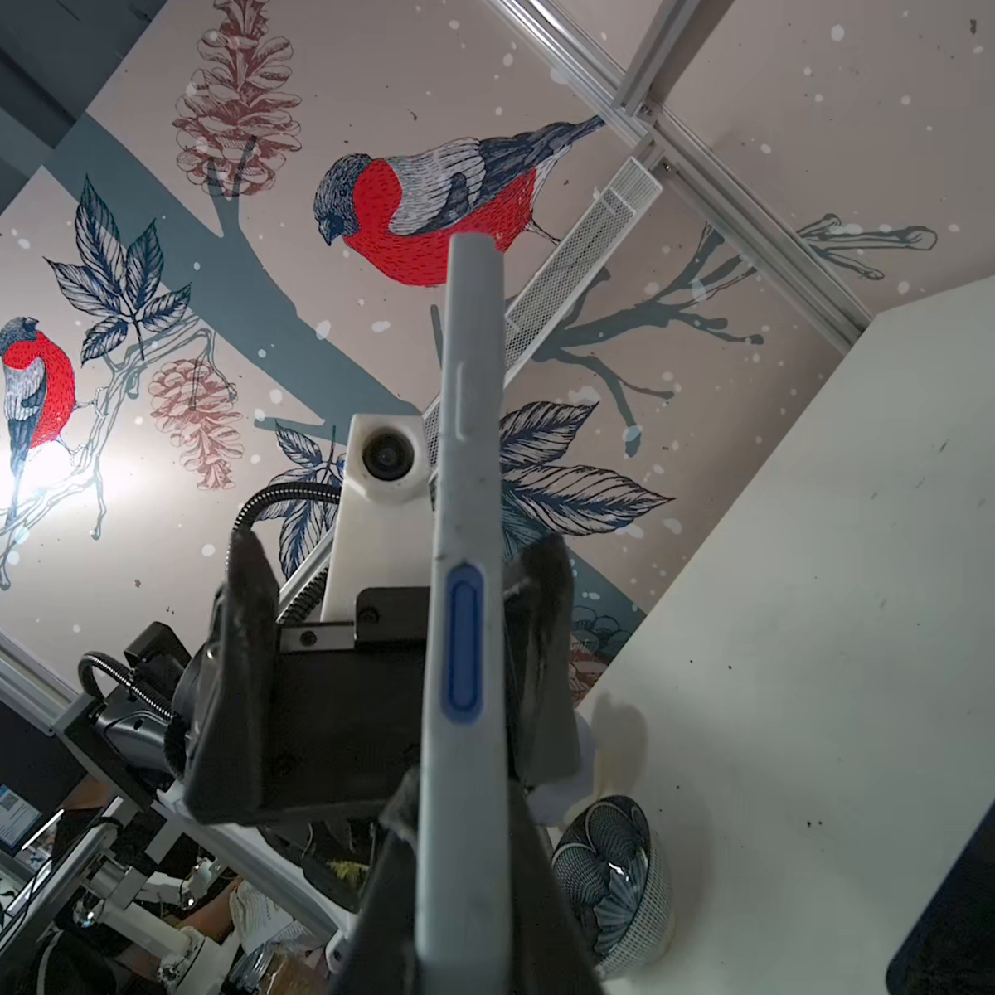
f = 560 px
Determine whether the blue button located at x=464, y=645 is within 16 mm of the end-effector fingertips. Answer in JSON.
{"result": false}
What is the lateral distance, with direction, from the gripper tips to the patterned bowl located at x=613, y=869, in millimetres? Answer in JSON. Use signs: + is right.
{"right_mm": 121}
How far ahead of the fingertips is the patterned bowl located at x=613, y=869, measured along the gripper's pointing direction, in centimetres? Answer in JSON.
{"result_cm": 20.3}
